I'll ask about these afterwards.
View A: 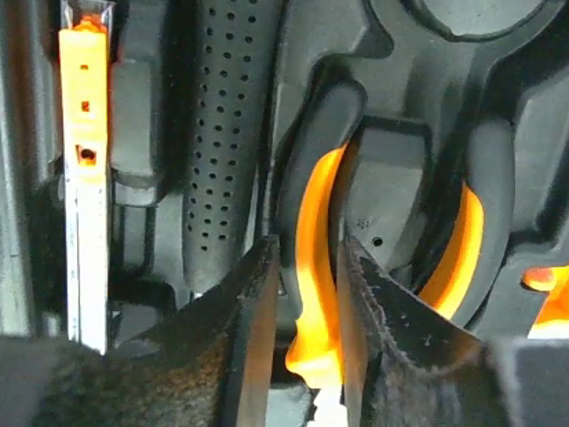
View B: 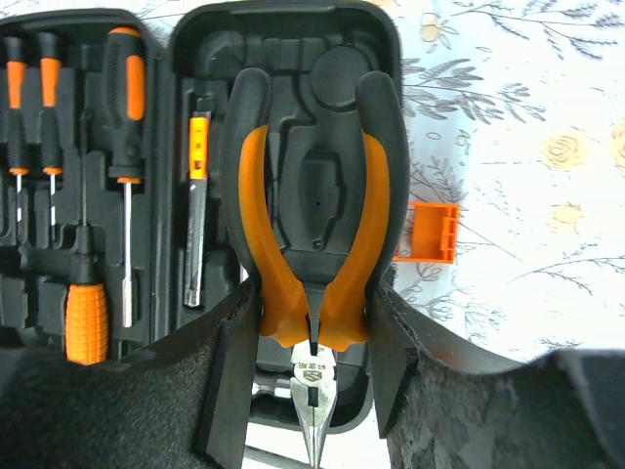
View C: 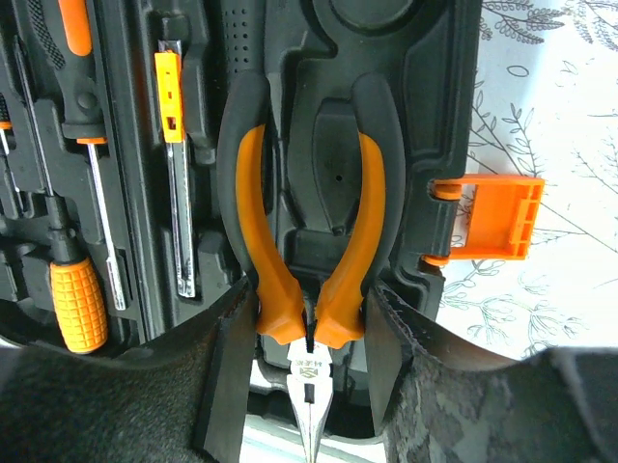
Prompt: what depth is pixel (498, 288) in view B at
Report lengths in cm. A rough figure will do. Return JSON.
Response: {"value_cm": 23}

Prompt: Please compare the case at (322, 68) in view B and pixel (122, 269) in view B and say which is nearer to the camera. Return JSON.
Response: {"value": "case at (322, 68) in view B"}

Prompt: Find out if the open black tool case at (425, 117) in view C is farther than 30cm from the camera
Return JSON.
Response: {"value": false}

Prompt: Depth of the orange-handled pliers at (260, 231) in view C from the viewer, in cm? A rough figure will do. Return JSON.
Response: {"value_cm": 12}

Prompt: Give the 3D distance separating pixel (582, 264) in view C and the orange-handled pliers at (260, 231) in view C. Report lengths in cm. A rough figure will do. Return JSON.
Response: {"value_cm": 14}

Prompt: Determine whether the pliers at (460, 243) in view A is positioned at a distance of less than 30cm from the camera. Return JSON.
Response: {"value": true}

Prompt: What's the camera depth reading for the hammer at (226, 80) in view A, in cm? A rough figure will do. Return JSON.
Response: {"value_cm": 13}

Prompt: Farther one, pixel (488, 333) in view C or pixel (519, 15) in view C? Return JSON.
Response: {"value": "pixel (488, 333) in view C"}

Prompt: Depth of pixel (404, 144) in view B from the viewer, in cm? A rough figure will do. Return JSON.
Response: {"value_cm": 11}

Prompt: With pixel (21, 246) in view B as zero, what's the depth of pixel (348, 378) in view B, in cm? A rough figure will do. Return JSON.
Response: {"value_cm": -6}

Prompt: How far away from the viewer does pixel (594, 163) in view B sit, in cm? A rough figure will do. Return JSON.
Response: {"value_cm": 22}

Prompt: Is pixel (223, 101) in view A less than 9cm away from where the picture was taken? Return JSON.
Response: {"value": false}

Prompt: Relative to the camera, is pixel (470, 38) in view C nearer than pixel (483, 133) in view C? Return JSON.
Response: {"value": true}

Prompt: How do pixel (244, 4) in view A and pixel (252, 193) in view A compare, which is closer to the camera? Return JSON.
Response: {"value": "pixel (244, 4) in view A"}

